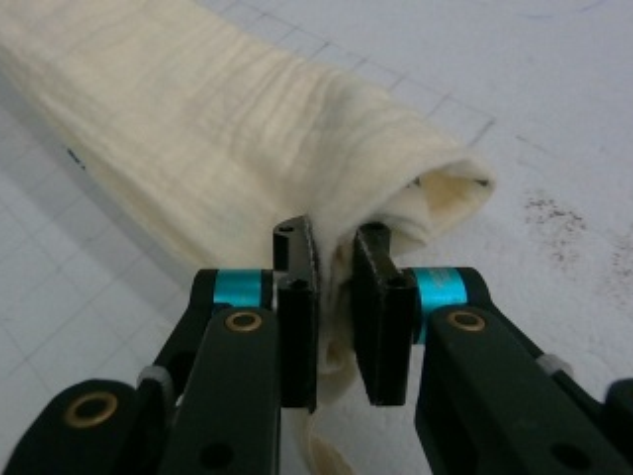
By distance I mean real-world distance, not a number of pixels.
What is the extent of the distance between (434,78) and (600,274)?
0.292 feet

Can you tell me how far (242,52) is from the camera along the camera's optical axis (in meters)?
0.16

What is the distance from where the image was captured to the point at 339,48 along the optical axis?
179 mm

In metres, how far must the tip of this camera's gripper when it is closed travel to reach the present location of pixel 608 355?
0.08

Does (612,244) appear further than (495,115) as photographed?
No

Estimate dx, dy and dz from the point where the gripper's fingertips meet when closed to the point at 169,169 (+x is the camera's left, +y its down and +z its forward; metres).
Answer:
(0.042, -0.026, 0.007)

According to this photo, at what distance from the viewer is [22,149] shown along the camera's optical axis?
0.16m

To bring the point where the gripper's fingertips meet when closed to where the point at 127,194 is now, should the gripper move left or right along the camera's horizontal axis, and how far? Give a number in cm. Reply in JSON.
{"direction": "left", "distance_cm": 5.8}

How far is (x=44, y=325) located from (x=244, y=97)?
94 mm

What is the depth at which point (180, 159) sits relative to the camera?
12.2 centimetres

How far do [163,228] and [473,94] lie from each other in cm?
12.0

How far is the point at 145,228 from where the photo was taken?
12.6 cm

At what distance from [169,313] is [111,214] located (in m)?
0.04

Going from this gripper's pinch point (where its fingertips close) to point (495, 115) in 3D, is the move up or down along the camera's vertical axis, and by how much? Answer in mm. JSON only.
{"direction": "up", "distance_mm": 49}

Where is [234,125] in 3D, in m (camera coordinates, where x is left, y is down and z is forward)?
(0.025, -0.034, 0.129)

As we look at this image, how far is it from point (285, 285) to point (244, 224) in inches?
1.46

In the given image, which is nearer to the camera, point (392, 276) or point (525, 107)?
point (392, 276)

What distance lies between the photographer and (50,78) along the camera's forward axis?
15.3 cm

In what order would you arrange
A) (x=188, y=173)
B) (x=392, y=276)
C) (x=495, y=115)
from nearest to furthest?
1. (x=392, y=276)
2. (x=188, y=173)
3. (x=495, y=115)

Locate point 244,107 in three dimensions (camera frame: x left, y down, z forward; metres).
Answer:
(0.023, -0.041, 0.134)

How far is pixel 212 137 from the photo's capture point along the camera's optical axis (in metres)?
0.13

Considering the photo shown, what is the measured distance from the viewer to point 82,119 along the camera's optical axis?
5.54 inches

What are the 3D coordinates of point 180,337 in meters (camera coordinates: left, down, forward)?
(0.023, 0.017, 0.071)

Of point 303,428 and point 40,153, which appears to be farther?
point 40,153

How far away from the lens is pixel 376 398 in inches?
3.13

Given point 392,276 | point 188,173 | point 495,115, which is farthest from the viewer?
point 495,115

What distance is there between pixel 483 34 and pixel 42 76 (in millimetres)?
174
